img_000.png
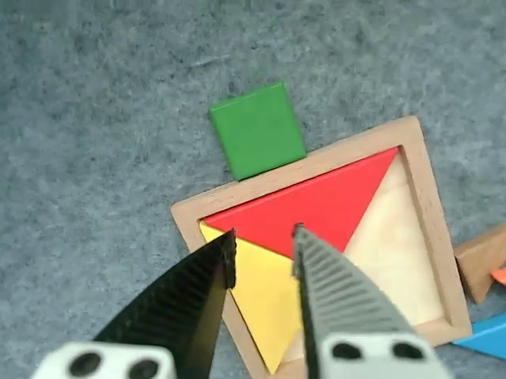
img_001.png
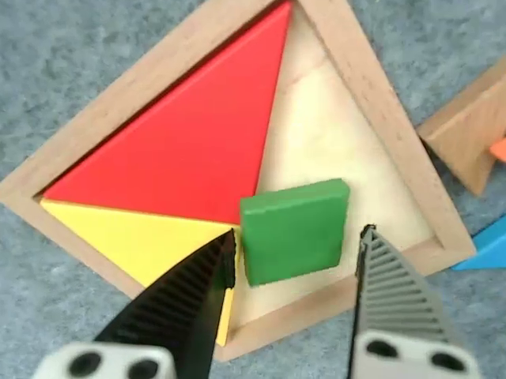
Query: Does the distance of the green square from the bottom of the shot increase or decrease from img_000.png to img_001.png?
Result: decrease
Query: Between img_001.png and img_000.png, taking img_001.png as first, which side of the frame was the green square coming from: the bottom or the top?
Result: the bottom
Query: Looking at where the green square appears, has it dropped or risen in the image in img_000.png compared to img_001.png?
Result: risen
